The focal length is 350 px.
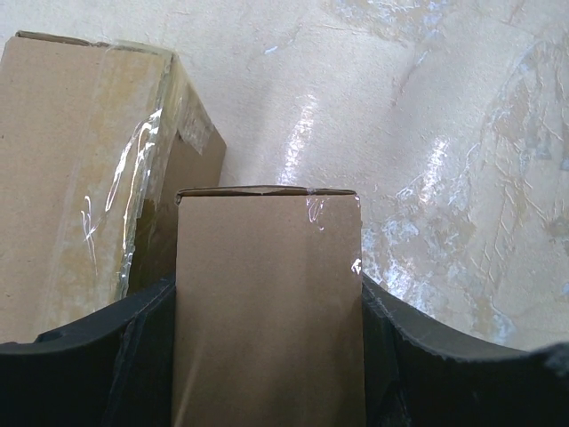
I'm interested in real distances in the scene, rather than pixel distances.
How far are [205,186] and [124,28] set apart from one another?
0.137 meters

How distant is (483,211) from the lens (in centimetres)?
21.1

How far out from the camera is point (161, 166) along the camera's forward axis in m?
0.130

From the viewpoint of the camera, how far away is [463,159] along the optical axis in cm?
21.5

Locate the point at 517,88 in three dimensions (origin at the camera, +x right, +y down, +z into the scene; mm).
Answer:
(146, -82, 220)

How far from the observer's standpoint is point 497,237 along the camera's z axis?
0.685 feet

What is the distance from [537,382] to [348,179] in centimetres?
18.2

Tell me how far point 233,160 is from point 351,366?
0.497 feet

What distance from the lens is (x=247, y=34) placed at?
0.760 feet

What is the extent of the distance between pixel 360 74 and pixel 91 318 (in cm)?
20.6

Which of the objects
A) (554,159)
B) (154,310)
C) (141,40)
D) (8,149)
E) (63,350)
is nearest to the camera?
(63,350)

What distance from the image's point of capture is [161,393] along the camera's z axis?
10.2 centimetres

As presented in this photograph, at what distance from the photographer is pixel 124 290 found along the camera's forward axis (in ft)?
0.372

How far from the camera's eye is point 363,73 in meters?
0.225

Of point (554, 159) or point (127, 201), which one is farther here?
point (554, 159)

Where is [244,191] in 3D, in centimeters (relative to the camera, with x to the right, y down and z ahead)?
(-1.5, -0.8, 11.5)

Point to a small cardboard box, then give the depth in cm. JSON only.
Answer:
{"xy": [268, 302], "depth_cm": 10.9}
